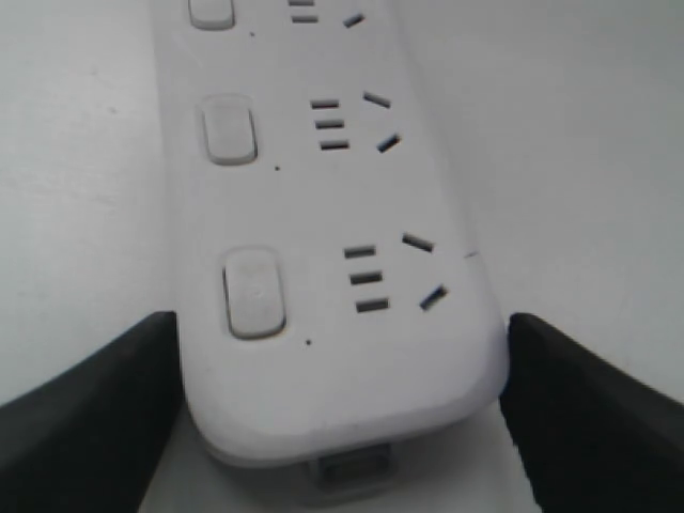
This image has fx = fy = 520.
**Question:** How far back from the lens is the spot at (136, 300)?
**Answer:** Approximately 0.138 m.

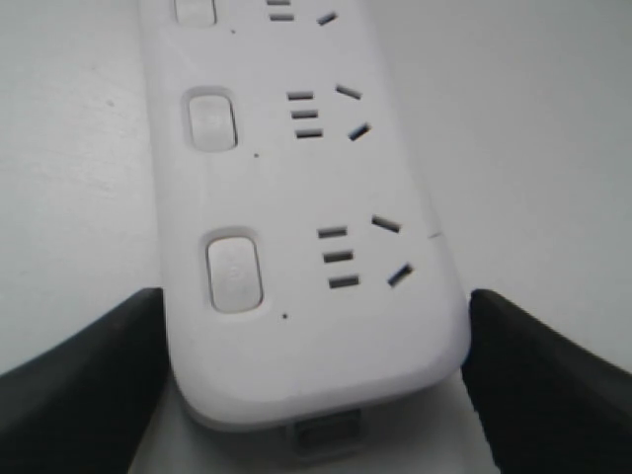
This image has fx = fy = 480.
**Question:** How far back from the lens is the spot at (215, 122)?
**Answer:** Approximately 0.127 m.

